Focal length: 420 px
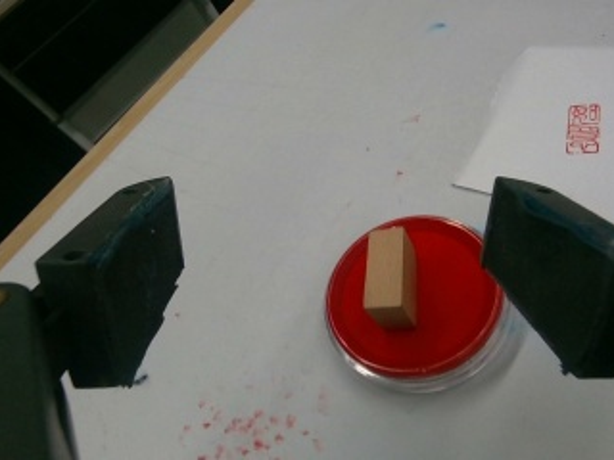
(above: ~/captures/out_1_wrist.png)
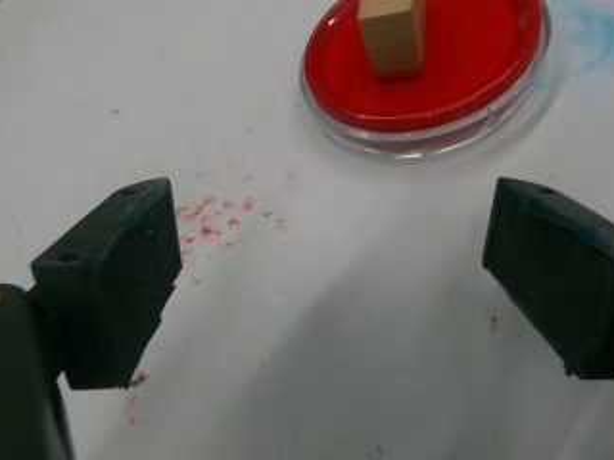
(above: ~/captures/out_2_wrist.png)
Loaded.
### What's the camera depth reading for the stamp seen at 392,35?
11.5 cm

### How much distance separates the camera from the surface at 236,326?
12.6 cm

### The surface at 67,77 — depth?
23.4 cm

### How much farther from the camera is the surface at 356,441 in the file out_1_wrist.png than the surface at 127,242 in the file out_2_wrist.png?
8.7 cm

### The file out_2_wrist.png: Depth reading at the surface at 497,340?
10.0 cm

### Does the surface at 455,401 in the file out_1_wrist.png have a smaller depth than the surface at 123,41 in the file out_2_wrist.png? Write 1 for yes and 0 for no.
1

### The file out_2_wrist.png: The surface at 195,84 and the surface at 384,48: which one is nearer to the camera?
The surface at 384,48

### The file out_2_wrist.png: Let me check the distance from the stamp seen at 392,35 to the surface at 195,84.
10.6 cm

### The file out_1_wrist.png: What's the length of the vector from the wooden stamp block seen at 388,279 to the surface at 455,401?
5.4 cm

